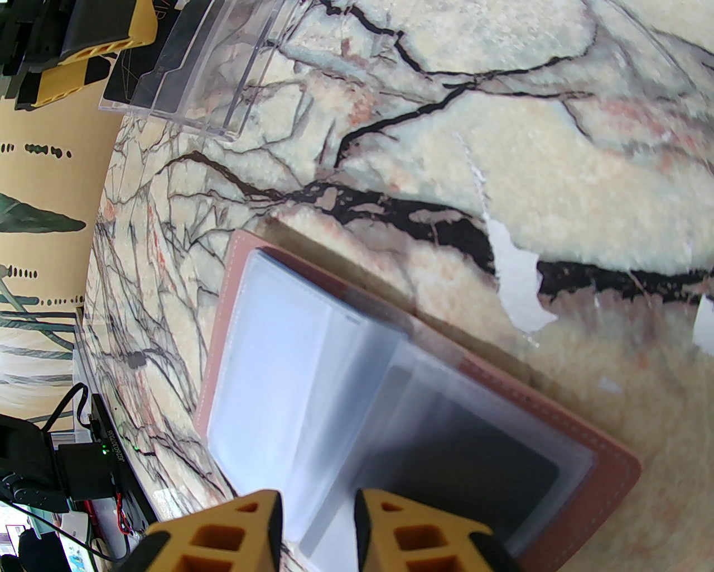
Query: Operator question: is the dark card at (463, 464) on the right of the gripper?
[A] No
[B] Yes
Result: B
